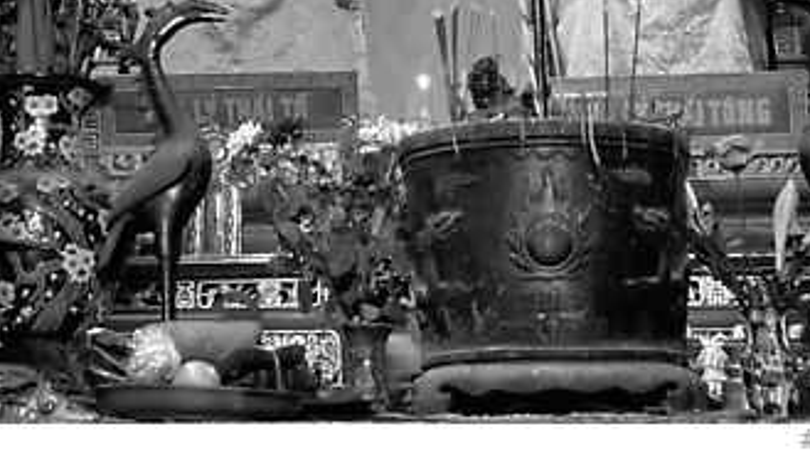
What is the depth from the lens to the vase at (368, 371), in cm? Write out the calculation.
Edges: (375, 323), (375, 410)
Physical size across the view ≈ 18.1 cm
Size in pixels = 410 - 323 = 87 px
Focal length ≈ 1880 px
Distance = focal length · physical size / size in pixels = 1880 · 18.1 / 87 = 391.1 cm
